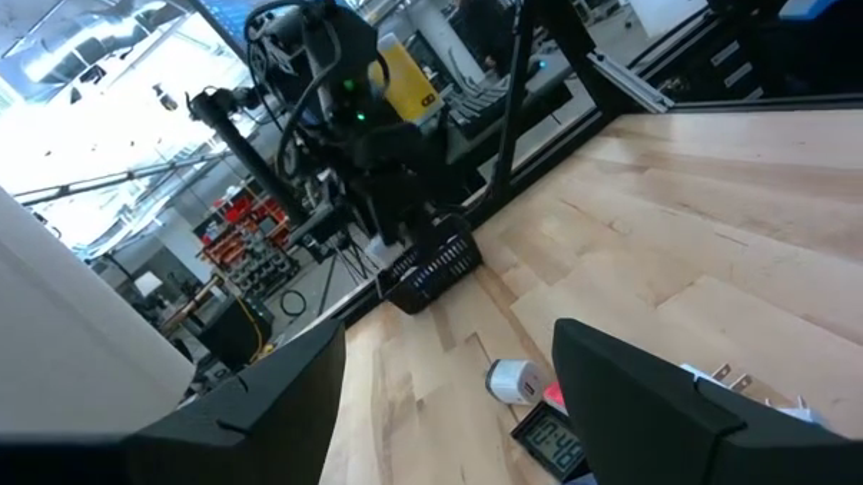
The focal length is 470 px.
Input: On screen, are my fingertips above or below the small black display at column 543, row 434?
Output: above
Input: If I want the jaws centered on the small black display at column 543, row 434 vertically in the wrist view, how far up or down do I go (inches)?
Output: down by 6.2
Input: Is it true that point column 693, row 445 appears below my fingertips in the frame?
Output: yes
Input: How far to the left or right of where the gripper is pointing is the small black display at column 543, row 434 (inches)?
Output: right by 3.0
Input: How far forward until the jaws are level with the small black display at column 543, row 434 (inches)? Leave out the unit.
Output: 5.8
